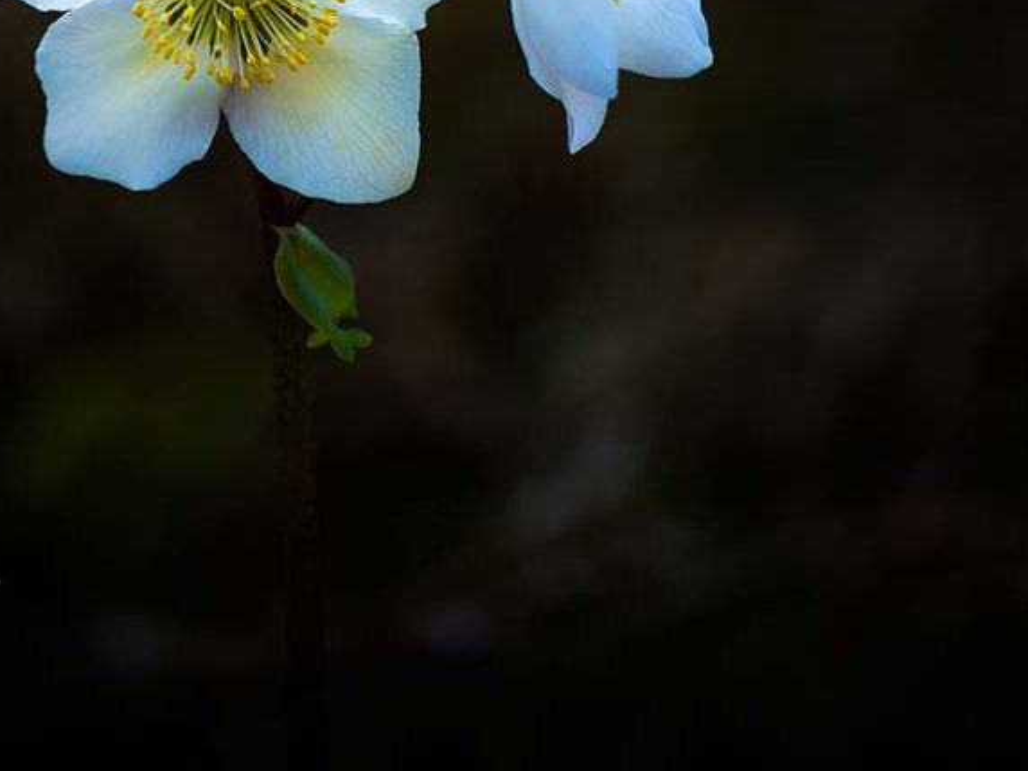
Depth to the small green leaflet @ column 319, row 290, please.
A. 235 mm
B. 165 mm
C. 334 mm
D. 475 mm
C. 334 mm
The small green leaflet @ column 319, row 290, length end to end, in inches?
0.8 in
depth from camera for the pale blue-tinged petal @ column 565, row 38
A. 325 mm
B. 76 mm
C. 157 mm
A. 325 mm
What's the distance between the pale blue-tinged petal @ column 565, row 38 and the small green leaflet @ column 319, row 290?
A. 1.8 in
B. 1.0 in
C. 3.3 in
A. 1.8 in
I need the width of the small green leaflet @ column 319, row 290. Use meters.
0.009 m
